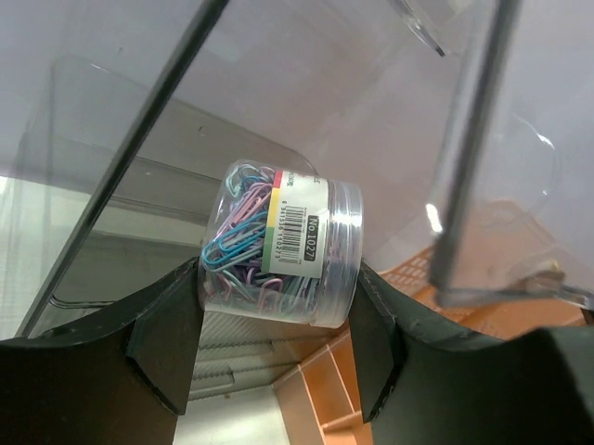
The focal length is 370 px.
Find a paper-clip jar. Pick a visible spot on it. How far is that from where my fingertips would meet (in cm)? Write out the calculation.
Where the fingertips would meet: at (276, 267), depth ≈ 14.9 cm
Paper-clip jar: at (281, 255), depth ≈ 12.3 cm
Ahead = object depth - fingertip depth = 12.3 - 14.9 = -2.6 cm
Right of the fingertips ≈ 0.3 cm
Down from the fingertips ≈ -0.7 cm
Total distance = √(ahead² + right² + down²) = √((-2.6)² + 0.3² + (-0.7)²) = 2.7 cm
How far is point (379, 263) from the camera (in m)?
0.671
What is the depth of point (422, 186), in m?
0.601
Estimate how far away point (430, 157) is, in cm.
54.3
